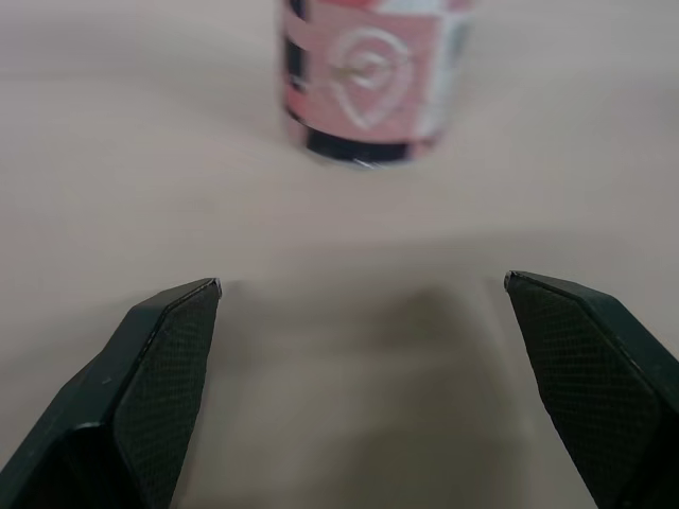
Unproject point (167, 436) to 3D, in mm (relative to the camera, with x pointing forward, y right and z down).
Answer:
(68, -29, 31)

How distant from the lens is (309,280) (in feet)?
0.378

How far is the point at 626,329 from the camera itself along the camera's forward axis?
6.7 cm

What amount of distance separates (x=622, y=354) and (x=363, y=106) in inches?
4.29

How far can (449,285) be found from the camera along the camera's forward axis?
0.382ft

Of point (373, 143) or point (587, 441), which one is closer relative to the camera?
point (587, 441)

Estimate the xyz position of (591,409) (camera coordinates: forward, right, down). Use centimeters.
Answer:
(6.9, 4.2, 2.7)

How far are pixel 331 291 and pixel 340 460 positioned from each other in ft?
0.145

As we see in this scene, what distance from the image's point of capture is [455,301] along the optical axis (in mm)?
113

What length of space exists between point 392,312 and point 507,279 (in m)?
0.030

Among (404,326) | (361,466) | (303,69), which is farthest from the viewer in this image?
(303,69)

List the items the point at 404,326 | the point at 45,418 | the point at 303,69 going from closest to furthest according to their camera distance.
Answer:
the point at 45,418, the point at 404,326, the point at 303,69

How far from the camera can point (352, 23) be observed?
0.407 feet

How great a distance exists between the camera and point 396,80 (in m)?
0.135

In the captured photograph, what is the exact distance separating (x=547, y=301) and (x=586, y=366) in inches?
0.63

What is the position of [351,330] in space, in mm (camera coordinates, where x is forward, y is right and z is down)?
(105, 2, 20)

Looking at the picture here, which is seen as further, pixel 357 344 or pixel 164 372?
pixel 357 344

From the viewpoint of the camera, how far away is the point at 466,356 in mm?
100

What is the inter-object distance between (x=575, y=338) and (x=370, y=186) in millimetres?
90

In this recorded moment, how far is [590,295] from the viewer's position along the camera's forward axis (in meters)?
0.075

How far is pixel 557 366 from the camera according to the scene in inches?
3.12

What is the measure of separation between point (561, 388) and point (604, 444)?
0.013m

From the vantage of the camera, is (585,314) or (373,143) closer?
(585,314)
